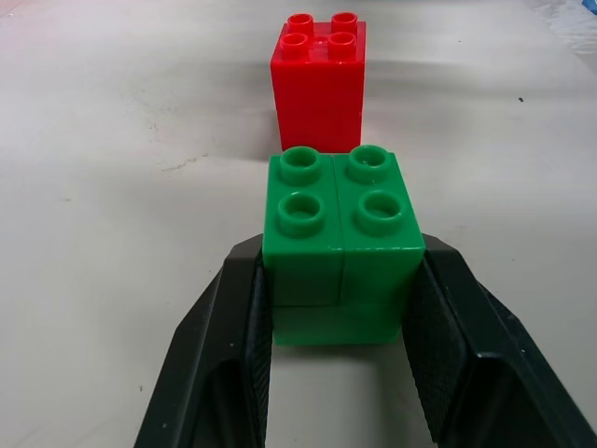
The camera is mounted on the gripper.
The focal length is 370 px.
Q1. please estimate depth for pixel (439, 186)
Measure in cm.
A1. Roughly 13.0 cm.

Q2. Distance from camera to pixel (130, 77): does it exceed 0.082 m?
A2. Yes

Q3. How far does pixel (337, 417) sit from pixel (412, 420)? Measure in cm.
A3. My estimate is 1.7 cm.

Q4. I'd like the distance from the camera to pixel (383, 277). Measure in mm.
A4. I'd say 78 mm.

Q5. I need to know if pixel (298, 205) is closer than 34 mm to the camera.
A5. No

